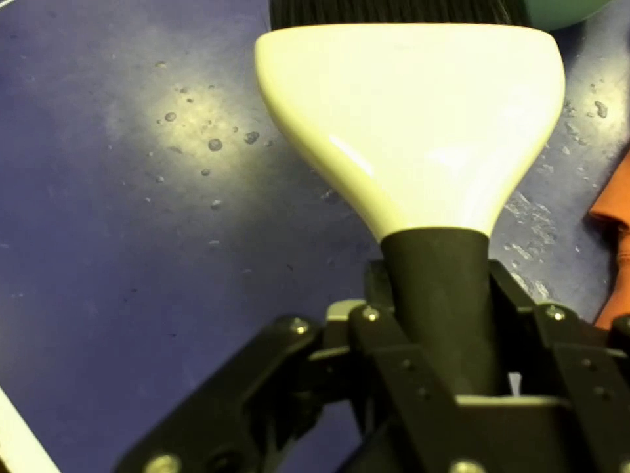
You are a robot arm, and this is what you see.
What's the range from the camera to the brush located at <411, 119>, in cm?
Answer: That's 16.5 centimetres.
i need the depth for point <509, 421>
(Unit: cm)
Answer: About 8.8 centimetres from the camera.
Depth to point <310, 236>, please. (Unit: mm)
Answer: It's roughly 340 millimetres from the lens.
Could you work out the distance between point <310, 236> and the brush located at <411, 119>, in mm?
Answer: Estimated: 183 millimetres.
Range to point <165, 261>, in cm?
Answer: Depth: 33.6 centimetres.
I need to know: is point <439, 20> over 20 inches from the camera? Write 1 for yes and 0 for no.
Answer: 0
